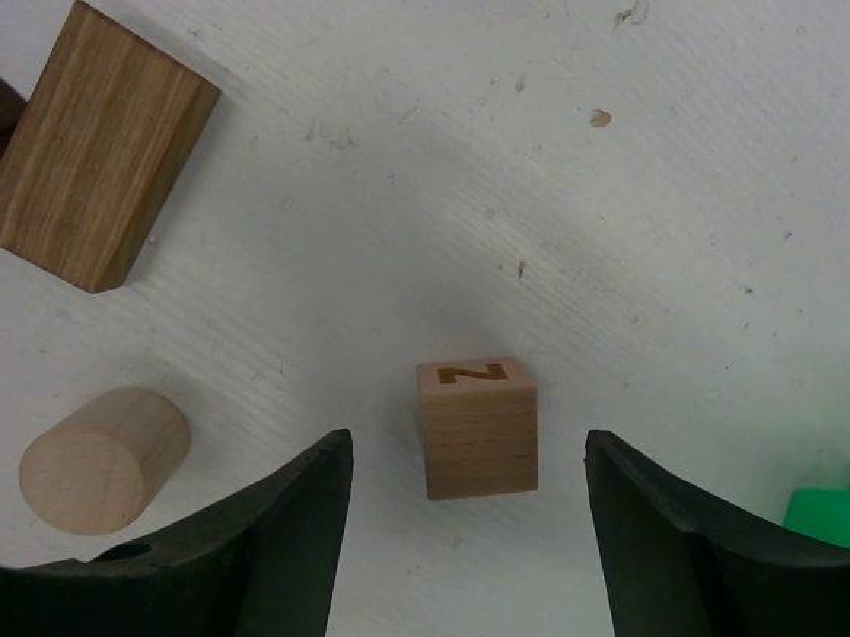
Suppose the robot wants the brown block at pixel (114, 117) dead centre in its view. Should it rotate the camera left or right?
left
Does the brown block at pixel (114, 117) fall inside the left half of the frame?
yes
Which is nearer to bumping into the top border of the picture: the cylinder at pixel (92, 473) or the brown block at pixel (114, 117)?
the brown block
